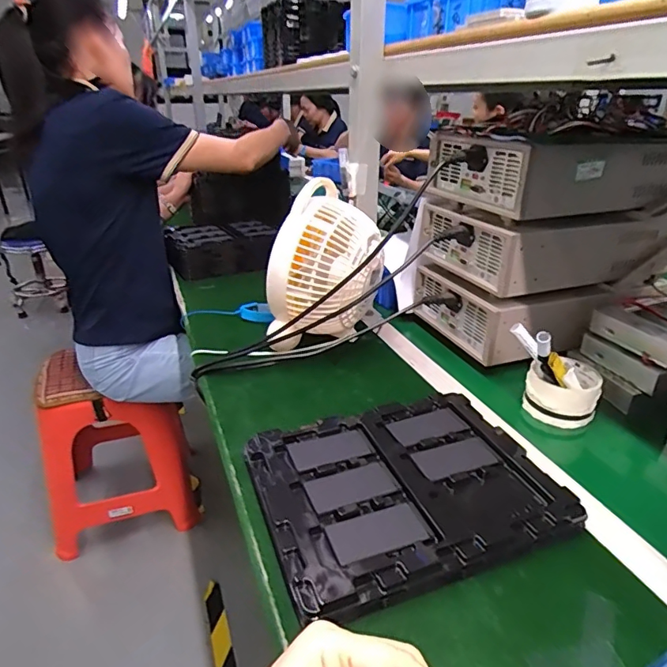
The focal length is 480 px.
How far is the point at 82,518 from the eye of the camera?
49.51 inches

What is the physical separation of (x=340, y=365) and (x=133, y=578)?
104.9 centimetres

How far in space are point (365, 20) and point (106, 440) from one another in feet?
4.485

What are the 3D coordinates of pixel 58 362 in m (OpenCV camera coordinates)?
(-0.676, 0.071, 1.193)

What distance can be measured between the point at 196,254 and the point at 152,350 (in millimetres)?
233

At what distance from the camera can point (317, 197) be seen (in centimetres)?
72.5

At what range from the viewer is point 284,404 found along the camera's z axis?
630mm

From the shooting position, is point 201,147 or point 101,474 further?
point 101,474

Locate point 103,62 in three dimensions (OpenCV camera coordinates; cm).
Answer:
(-49.1, -57.7, 103.3)

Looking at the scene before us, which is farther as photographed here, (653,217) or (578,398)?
(653,217)

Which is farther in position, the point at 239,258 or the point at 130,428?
the point at 130,428

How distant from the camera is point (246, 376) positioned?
70.0 cm

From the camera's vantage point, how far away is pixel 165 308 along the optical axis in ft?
3.482

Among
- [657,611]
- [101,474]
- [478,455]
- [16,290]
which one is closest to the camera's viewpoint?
[657,611]

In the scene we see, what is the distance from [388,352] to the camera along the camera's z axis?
0.764 metres

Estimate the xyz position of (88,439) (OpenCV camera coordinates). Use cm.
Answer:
(-75.9, 32.6, 149.8)

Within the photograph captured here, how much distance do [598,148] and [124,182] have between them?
809mm

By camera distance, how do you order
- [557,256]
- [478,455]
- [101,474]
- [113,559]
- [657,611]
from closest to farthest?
[657,611] < [478,455] < [557,256] < [113,559] < [101,474]

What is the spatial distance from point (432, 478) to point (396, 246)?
58.8 centimetres

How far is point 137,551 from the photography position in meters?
1.329

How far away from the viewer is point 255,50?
1800 mm

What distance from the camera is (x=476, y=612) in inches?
15.14

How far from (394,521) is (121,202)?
2.645 ft
